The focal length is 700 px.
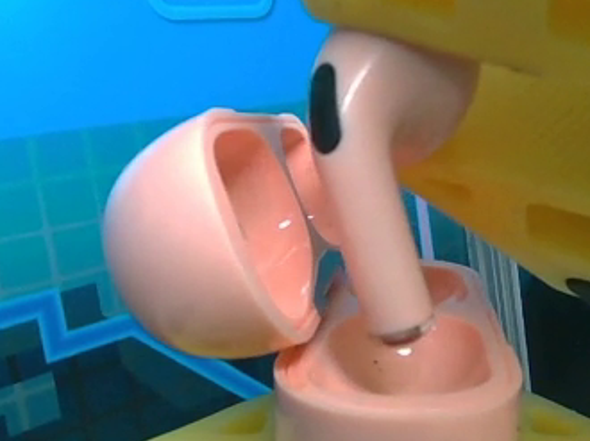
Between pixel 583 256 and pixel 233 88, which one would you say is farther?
pixel 233 88

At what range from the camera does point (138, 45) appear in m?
0.54

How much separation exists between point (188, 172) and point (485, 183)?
0.03m

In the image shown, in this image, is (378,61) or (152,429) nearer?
(378,61)

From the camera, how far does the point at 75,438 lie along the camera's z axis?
1.709ft

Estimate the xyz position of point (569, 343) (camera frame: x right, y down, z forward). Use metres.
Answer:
(0.287, 0.130, 0.707)

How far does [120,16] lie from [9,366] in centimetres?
25.8

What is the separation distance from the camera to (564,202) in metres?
0.07

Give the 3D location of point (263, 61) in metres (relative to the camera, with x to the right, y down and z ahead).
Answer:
(-0.026, -0.137, 0.599)

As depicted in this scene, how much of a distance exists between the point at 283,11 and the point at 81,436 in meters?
0.37

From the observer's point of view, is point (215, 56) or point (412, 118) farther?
point (215, 56)

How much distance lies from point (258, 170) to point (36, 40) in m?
0.47

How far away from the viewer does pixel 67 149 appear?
1.679ft

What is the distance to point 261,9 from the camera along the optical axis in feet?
1.96

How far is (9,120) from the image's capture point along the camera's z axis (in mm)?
491

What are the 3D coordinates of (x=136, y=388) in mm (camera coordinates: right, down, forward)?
(-116, 124, 545)

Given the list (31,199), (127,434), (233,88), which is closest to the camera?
(31,199)

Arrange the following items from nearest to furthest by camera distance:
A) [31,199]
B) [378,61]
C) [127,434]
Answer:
1. [378,61]
2. [31,199]
3. [127,434]

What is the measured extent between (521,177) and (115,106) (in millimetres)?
492

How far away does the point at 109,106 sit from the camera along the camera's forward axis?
527 millimetres

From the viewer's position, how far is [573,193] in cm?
6.8

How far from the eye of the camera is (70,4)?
1.672 ft
